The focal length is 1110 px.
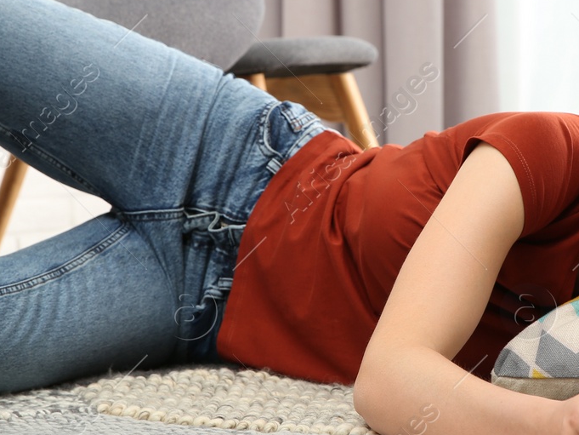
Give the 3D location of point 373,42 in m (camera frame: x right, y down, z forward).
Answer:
(0.20, -0.41, 2.61)

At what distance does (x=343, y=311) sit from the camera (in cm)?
99

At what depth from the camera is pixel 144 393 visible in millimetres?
979

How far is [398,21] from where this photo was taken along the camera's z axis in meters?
2.49

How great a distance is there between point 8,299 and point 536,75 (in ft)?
5.35

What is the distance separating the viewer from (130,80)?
106 cm

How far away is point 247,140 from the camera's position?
1.07 meters

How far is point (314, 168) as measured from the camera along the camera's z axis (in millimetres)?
1040

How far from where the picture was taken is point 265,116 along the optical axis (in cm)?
108

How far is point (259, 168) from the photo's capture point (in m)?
1.06

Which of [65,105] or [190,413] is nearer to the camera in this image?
[190,413]

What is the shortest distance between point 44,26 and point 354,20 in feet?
5.22

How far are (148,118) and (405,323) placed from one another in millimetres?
398

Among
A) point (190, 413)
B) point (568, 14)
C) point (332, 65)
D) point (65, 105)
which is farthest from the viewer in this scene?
point (568, 14)

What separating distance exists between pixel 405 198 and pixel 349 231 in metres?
0.07

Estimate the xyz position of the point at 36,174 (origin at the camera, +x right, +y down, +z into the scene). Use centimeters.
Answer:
(-54, -9, 242)

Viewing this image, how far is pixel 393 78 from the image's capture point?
2514mm

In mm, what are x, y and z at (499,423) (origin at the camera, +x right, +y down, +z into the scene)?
(136, 133, 722)

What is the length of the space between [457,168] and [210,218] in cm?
27

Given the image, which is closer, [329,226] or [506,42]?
[329,226]

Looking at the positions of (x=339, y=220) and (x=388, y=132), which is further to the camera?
(x=388, y=132)

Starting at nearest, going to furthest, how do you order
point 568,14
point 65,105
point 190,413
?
1. point 190,413
2. point 65,105
3. point 568,14

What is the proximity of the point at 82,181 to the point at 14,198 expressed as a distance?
783 mm
